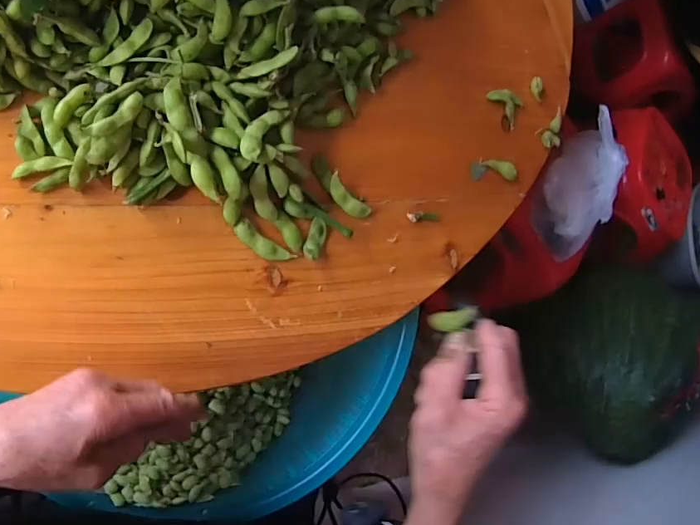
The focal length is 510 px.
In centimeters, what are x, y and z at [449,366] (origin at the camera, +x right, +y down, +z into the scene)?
(6.9, 7.0, 33.2)

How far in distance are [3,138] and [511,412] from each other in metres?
0.393

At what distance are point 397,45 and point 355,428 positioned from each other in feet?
1.072

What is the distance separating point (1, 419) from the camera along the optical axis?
0.224 m

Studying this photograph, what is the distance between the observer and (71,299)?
30.4 cm

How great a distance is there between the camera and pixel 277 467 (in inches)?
17.20

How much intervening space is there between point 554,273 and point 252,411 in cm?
62.9

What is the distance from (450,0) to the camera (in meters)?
0.464

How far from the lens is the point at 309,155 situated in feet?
1.258

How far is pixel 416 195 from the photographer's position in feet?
1.379

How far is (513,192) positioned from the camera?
46.8 centimetres

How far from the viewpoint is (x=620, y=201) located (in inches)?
42.62

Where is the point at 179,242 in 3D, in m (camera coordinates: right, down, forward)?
(-0.117, -0.013, 0.337)

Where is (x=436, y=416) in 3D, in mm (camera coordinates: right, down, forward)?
(61, 99, 317)

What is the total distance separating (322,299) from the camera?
1.247 feet
